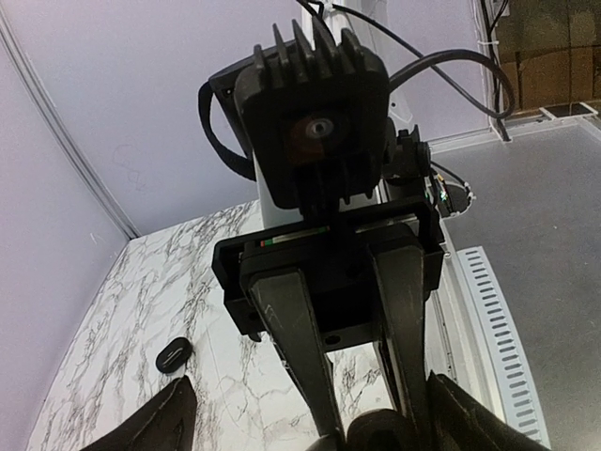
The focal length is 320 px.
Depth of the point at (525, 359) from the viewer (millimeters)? 261 millimeters.
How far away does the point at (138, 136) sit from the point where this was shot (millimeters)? 683 millimeters.
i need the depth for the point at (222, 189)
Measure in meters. 0.769 meters.
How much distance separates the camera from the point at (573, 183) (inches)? 15.6 inches.
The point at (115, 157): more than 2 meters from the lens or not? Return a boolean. False
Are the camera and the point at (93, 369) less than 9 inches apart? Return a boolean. False
